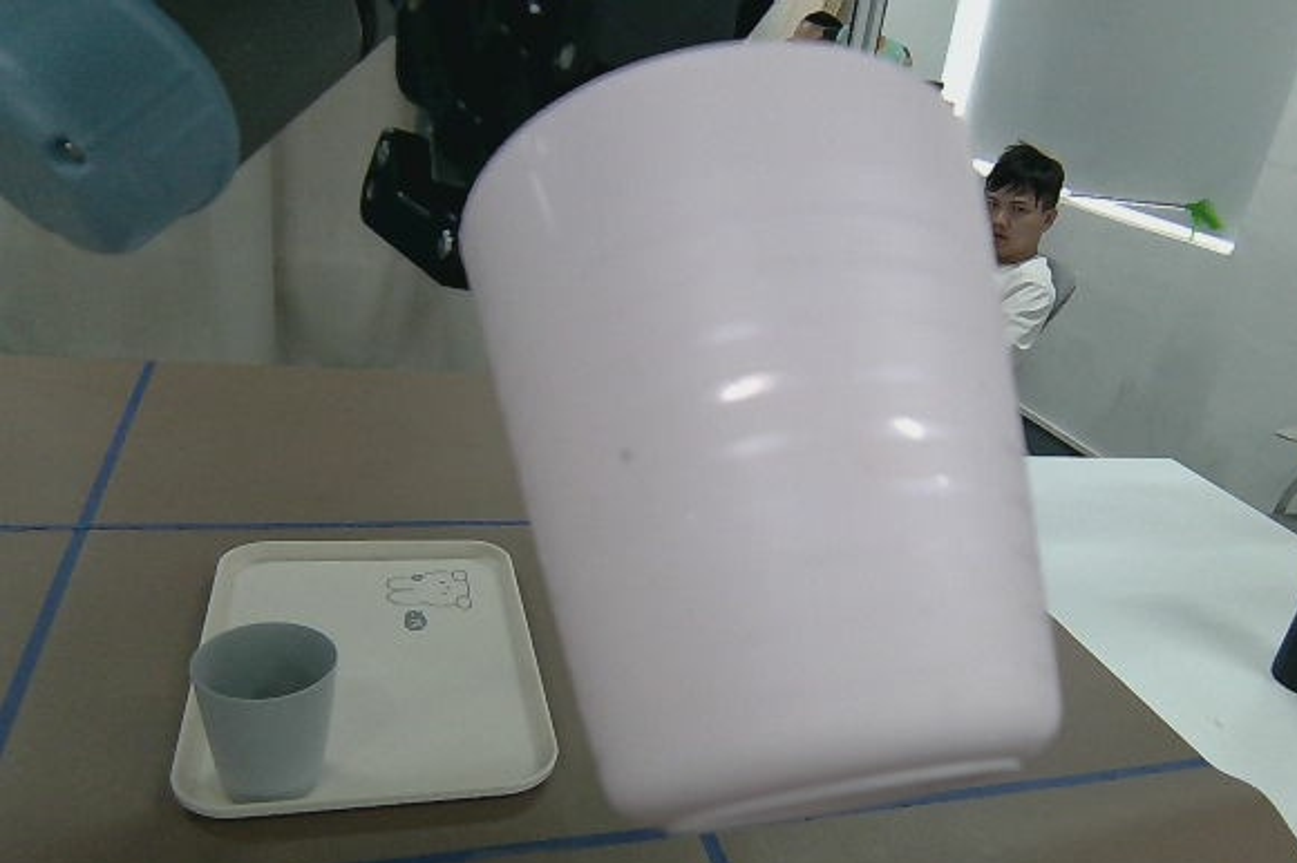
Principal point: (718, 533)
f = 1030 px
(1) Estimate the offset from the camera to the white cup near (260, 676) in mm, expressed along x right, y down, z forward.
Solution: [-269, 84, 607]
